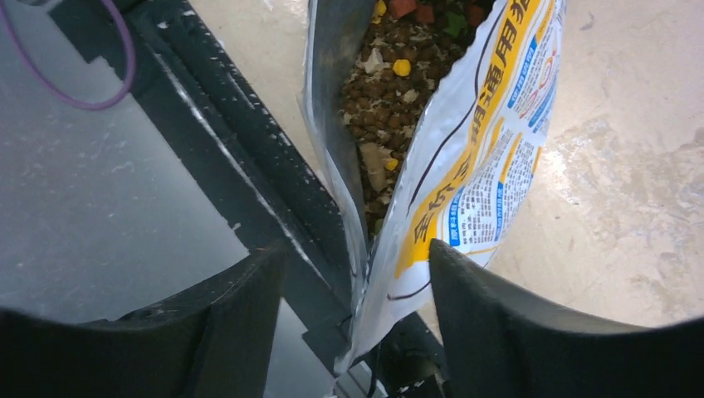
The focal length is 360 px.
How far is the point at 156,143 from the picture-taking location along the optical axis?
39.8 centimetres

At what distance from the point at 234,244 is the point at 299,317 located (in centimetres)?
11.2

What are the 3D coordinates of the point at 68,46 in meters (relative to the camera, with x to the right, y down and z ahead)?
(-0.316, -0.171, 0.387)

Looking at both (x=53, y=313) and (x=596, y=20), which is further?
(x=53, y=313)

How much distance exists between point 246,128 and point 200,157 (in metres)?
0.060

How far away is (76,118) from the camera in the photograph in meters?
0.396

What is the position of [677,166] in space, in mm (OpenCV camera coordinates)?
(359, -43, 400)

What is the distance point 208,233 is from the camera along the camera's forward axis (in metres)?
0.408

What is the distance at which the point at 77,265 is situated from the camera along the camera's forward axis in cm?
41.4

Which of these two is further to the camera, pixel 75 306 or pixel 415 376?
pixel 75 306

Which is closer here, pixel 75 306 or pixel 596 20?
pixel 596 20

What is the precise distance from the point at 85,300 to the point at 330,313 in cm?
28.8

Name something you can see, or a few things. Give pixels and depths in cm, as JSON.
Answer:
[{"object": "table", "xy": [631, 167], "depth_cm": 40.1}]

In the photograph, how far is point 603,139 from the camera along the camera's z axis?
0.398 metres

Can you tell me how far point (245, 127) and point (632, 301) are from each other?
0.490 meters

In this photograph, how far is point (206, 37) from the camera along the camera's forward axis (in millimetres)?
389

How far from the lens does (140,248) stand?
0.411m

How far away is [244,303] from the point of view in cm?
9.6
